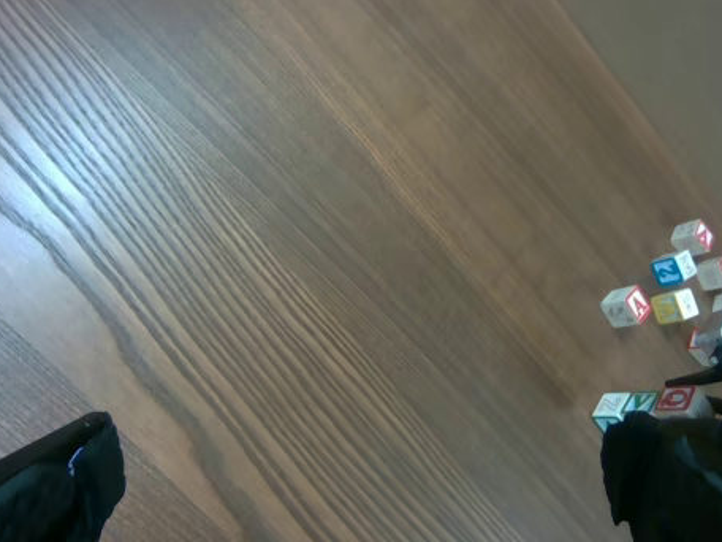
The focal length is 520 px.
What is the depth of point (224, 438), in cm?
32.8
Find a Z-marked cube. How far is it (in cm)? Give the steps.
Location: (626, 306)
Endpoints: (606, 317), (644, 298)
Span in pixels = √((644 - 606)² + (317 - 298)²) = 42 px
Real span ≈ 4.0 cm
Distance from the camera = focal length × real span / span in pixels = 520 × 4.0 / 42 = 49.5 cm
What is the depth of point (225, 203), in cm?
36.7
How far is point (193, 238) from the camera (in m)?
0.351
